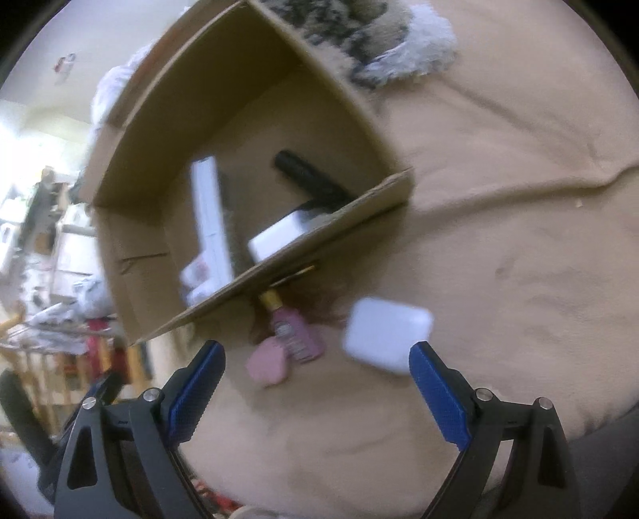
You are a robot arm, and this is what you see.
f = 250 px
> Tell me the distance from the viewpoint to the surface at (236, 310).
23.4 centimeters
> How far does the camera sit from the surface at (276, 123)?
19.8 centimeters
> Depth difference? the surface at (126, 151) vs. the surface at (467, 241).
3.0 centimeters
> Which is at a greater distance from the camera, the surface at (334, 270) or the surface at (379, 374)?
the surface at (334, 270)
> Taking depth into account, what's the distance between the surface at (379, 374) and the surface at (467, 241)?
10.7 centimeters
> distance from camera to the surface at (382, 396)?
15.1 centimeters
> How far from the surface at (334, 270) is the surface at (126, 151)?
24.1 centimeters
